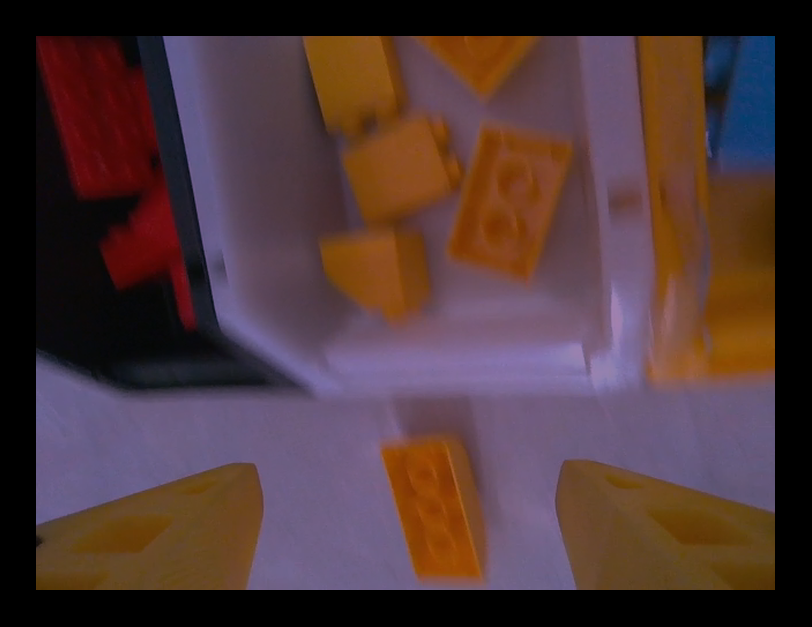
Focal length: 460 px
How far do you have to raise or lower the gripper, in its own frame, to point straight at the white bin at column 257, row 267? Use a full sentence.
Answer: In the tool frame, the up-or-down offset from the tool line to the white bin at column 257, row 267 is 0.8 inches up.
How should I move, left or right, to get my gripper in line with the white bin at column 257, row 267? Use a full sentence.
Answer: Horizontally, the white bin at column 257, row 267 is offset from the gripper to the left.
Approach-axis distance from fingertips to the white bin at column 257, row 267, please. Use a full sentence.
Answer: Counting only the direction the gripper points, the white bin at column 257, row 267 is ahead of the jaw tips by 3.0 inches.
